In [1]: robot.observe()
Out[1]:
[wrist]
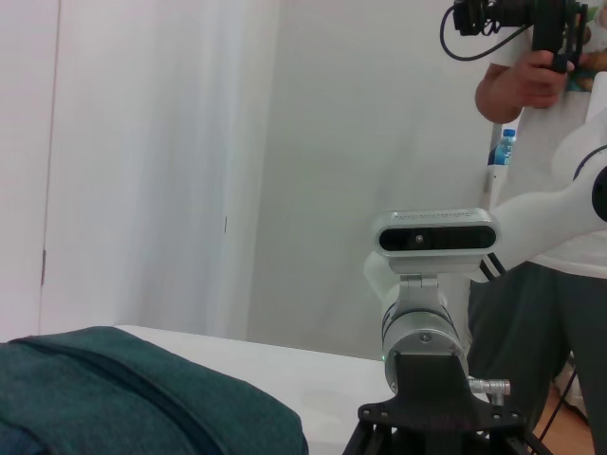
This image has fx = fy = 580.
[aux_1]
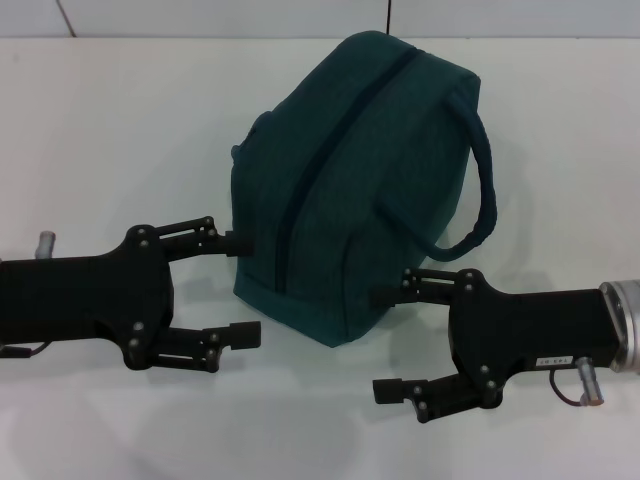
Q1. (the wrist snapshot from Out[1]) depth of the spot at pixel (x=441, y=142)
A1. 1.86 m

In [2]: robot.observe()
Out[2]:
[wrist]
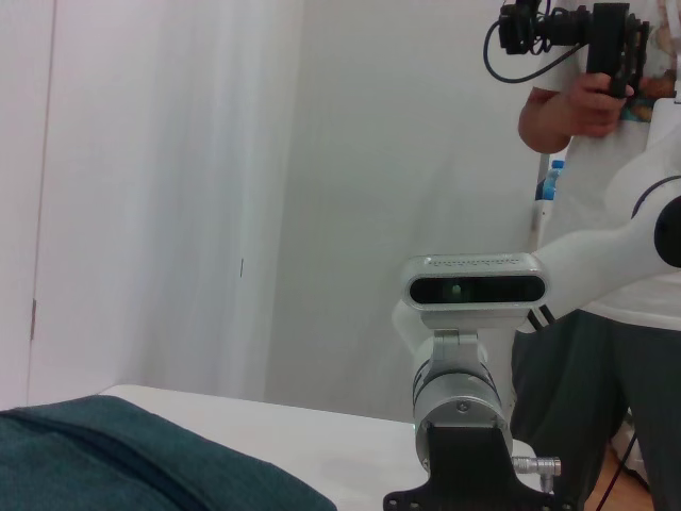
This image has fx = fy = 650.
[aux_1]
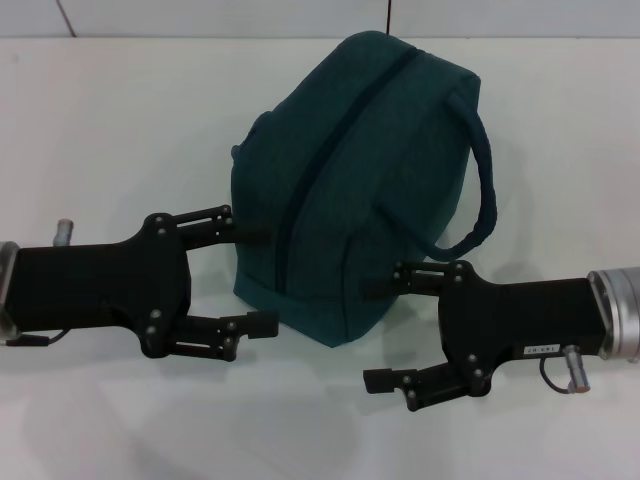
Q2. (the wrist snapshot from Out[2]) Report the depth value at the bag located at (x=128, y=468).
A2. 0.24 m

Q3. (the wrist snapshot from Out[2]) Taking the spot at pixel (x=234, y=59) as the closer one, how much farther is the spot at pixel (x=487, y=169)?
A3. 0.60 m

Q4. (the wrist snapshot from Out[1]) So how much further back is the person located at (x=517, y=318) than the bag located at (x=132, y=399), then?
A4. 1.01 m

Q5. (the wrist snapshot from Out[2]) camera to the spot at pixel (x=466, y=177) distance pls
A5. 1.86 m

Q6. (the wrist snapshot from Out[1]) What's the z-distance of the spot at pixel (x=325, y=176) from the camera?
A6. 1.87 m

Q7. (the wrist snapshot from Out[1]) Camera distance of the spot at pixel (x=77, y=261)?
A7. 0.79 m

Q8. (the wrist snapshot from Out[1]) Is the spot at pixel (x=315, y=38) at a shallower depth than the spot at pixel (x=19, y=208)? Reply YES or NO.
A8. NO

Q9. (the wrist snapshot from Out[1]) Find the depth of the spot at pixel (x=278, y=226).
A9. 1.88 m

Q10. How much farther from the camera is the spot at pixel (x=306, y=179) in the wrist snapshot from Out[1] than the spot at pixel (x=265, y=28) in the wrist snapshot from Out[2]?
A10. 0.42 m

